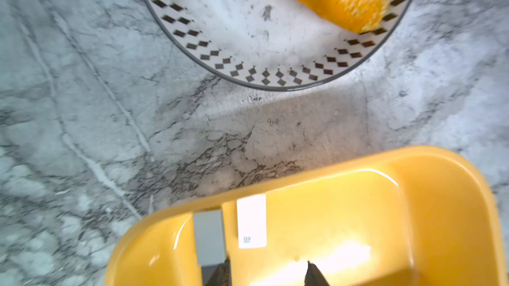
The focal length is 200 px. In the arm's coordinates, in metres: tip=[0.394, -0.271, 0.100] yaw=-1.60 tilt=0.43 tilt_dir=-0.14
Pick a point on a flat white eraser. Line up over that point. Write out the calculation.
Flat white eraser: at (251, 219)
Going straight down, the gripper lands at: (258, 221)
Error right in the image: about -0.006 m
Error up in the image: about 0.002 m
Image right, in the arm's axes = (cos(yaw), sin(yaw)) = (cos(-1.60), sin(-1.60)) = (-0.029, -1.000)
Image up, in the arm's axes = (-sin(yaw), cos(yaw)) = (1.000, -0.029)
Move = error right * image right + error up * image up = -0.006 * (-0.029, -1.000) + 0.002 * (1.000, -0.029) = (0.002, 0.006) m
Goal = tip + move = (0.394, -0.271) + (0.002, 0.006) = (0.396, -0.265) m
Length of the move = sqrt(0.002^2 + 0.006^2) = 0.006 m
Already lined up (within 0.02 m)? 0.006 < 0.02, so yes
